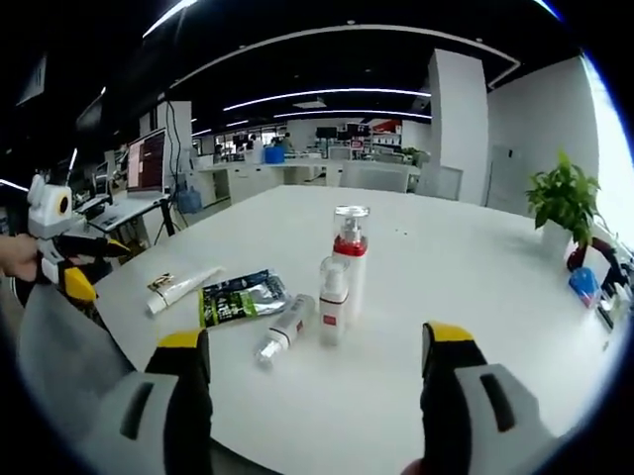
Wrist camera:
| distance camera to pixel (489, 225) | 62.5 centimetres |
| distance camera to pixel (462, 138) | 185.5 centimetres |
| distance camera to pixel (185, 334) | 8.2 centimetres |
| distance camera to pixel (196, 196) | 316.8 centimetres |
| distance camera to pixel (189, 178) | 320.6 centimetres |
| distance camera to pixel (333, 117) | 516.4 centimetres |
